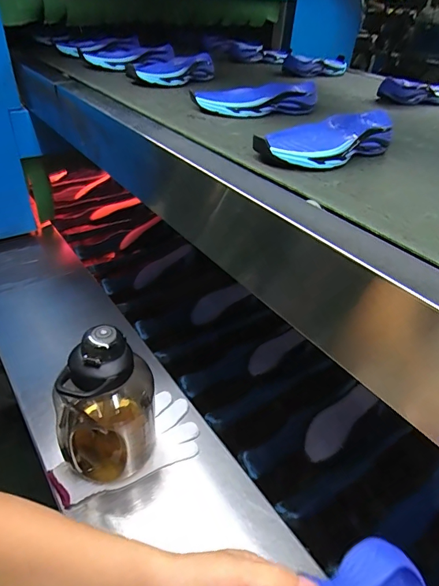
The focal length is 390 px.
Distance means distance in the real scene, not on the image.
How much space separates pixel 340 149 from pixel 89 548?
43.8 cm

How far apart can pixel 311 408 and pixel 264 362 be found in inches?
4.97

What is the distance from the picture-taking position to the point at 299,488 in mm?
601

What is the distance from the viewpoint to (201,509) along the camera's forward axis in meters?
0.519

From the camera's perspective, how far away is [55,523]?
0.303 metres

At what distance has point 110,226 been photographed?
107.4cm

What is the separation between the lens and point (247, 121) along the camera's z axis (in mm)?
580

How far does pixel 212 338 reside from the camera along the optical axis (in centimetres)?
82.0

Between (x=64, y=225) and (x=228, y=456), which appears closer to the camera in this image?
(x=228, y=456)

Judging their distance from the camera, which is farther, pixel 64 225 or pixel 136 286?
pixel 64 225

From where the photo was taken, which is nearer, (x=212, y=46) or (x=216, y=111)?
(x=216, y=111)

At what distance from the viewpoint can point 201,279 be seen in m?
0.899

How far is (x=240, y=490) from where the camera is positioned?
1.775 ft

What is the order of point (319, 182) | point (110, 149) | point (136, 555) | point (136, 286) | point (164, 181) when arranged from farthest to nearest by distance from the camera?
1. point (136, 286)
2. point (164, 181)
3. point (110, 149)
4. point (319, 182)
5. point (136, 555)

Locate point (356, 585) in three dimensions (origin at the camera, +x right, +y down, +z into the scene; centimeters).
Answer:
(10.5, 22.5, 30.0)

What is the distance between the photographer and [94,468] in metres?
0.524

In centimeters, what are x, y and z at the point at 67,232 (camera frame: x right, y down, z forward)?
(-40.7, -16.1, 104.6)

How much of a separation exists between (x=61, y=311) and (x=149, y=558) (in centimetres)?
59.2

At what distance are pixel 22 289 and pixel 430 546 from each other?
83.9 cm

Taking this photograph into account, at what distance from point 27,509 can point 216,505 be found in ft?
0.935

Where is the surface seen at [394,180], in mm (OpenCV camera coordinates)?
(187, -120, 418)

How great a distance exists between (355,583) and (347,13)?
152.2cm

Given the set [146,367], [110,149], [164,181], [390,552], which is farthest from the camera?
[164,181]
